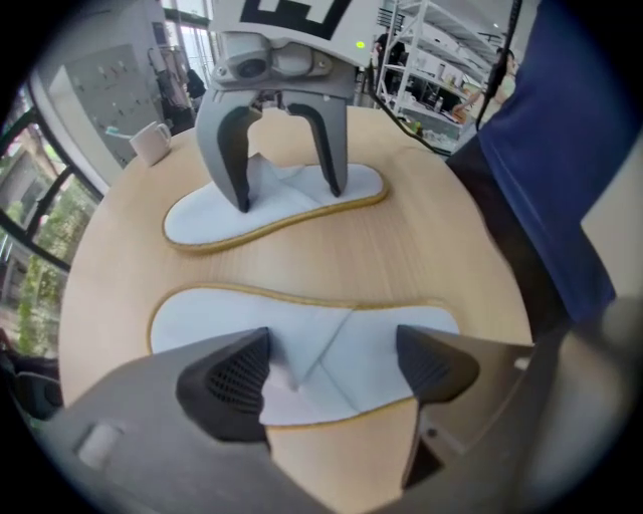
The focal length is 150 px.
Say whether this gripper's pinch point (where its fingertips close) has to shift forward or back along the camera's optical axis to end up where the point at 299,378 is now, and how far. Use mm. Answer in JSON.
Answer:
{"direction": "back", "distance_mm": 35}

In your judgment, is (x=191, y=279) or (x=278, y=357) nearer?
(x=278, y=357)

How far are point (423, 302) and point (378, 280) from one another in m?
0.04

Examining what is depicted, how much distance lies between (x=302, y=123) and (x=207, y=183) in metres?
0.24

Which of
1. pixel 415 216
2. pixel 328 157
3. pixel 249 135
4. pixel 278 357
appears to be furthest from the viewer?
pixel 249 135

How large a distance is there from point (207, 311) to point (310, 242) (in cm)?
10.2

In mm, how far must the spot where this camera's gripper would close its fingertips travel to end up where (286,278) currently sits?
53

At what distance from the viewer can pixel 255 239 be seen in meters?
0.14

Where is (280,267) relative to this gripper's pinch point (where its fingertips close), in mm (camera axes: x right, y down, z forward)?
(-47, -42, 16)

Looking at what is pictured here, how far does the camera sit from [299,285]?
120mm

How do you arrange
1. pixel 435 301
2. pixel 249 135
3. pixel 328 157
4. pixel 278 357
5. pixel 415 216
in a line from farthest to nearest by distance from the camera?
1. pixel 249 135
2. pixel 415 216
3. pixel 328 157
4. pixel 435 301
5. pixel 278 357

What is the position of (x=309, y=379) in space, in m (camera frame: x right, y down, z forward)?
(-0.010, 0.076, 0.075)

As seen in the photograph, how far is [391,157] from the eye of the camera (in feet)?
0.73

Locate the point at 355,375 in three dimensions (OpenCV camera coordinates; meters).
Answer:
(0.018, 0.076, 0.077)

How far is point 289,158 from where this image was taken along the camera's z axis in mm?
200

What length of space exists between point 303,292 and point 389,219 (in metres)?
0.12

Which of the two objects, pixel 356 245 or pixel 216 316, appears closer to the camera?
pixel 216 316

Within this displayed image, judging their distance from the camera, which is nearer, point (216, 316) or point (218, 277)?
point (216, 316)

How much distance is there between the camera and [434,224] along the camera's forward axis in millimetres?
159

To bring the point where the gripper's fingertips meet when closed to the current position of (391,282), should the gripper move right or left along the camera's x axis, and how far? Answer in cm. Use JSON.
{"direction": "right", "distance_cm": 5.2}

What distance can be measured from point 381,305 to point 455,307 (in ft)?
0.24

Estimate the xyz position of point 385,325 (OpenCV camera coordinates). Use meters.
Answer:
(0.040, 0.049, 0.093)

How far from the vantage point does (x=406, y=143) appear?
10.18 inches

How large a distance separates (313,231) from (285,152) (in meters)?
0.16

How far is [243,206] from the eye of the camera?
5.23 inches

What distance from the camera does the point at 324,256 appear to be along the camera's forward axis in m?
0.13

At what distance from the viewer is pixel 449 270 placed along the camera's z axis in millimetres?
115
